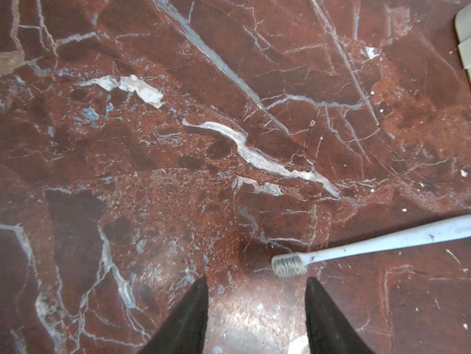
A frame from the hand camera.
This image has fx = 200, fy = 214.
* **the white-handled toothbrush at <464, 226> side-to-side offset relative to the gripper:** Right 16.5 centimetres.
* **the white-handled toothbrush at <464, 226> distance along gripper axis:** 6.0 centimetres.
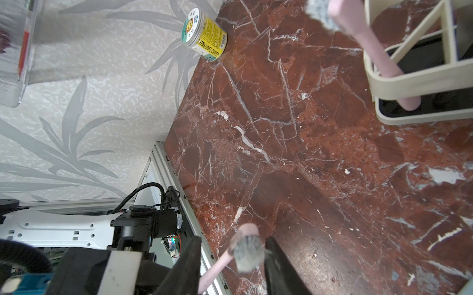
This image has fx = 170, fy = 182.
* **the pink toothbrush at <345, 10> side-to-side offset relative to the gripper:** Right 4.6 centimetres.
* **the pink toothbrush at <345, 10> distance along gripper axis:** 2.1 centimetres.
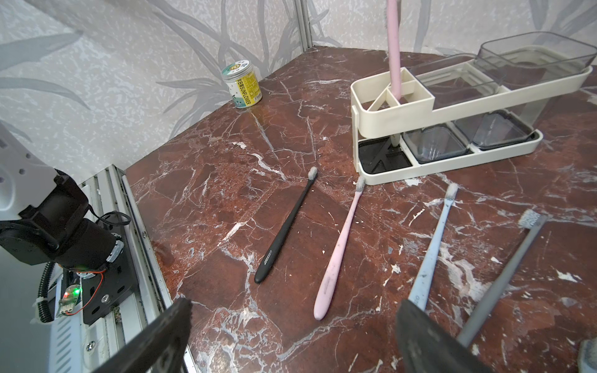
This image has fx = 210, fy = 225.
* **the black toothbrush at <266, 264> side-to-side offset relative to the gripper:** Left 3.3 centimetres.
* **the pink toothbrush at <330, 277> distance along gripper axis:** 10.7 centimetres.
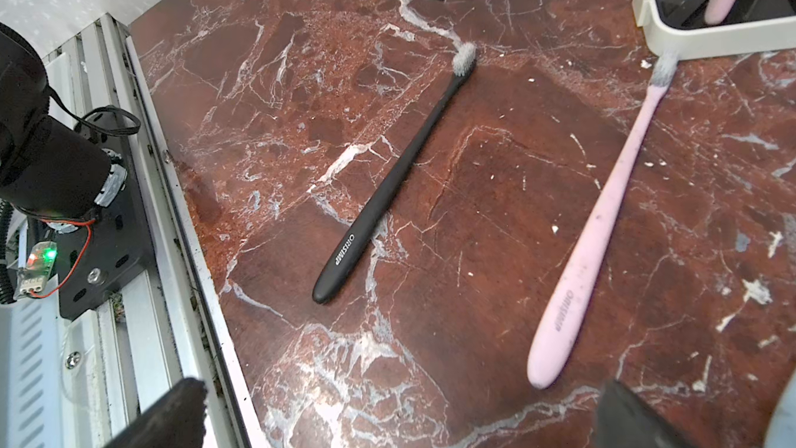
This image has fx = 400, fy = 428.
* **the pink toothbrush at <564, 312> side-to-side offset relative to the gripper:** Right 7.5 centimetres.
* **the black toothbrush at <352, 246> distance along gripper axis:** 12.8 centimetres.
